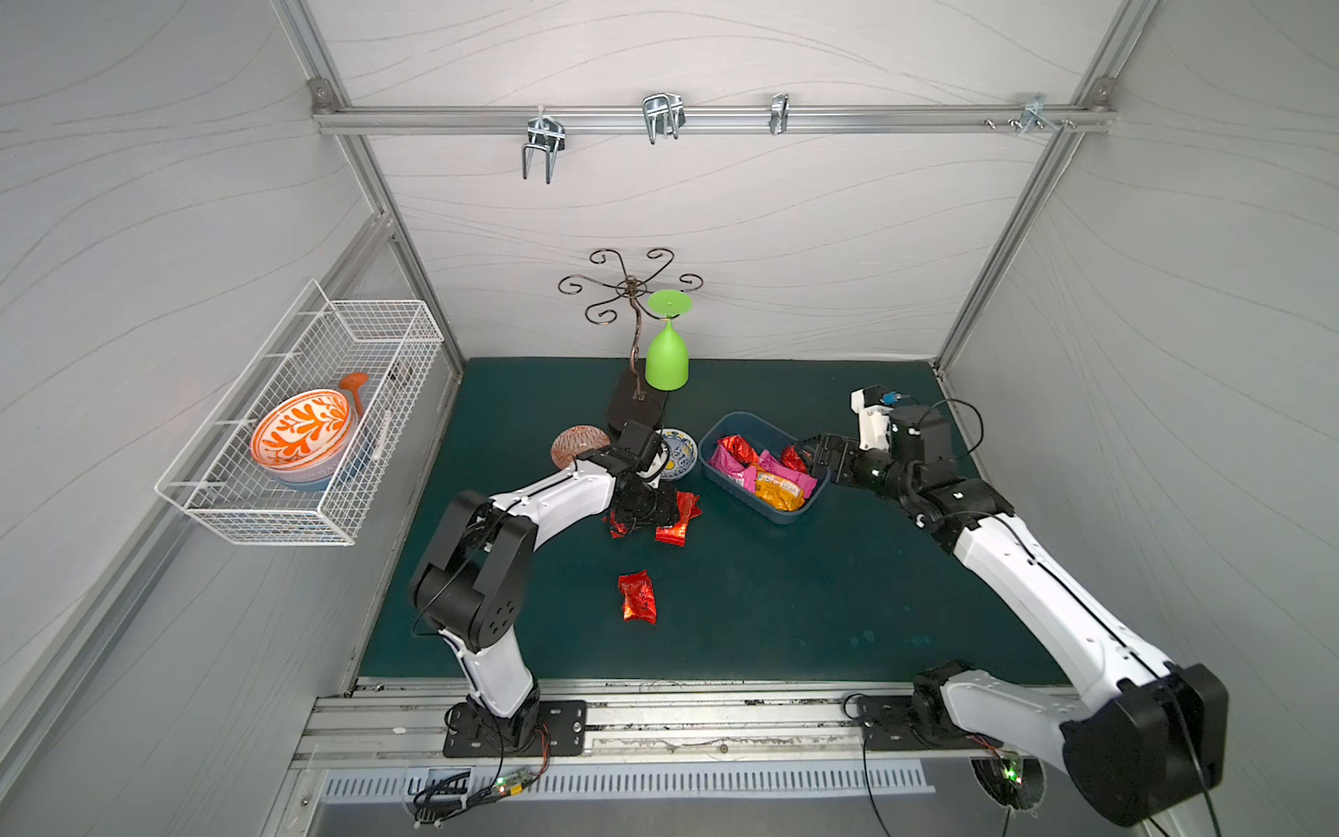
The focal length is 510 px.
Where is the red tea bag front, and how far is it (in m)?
(638, 600), 0.854 m
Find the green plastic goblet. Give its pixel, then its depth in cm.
(667, 357), 91.9 cm
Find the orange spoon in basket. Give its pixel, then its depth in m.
(353, 381), 0.753 m
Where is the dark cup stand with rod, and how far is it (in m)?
(637, 406), 1.140 m
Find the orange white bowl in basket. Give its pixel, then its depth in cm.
(302, 439), 65.1 cm
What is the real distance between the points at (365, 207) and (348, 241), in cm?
9.3
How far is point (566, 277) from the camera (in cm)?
91.5
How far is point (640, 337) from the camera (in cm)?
102.8
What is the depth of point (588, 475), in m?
0.645
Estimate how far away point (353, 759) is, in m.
0.736
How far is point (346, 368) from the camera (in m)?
0.791
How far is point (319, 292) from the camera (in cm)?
75.9
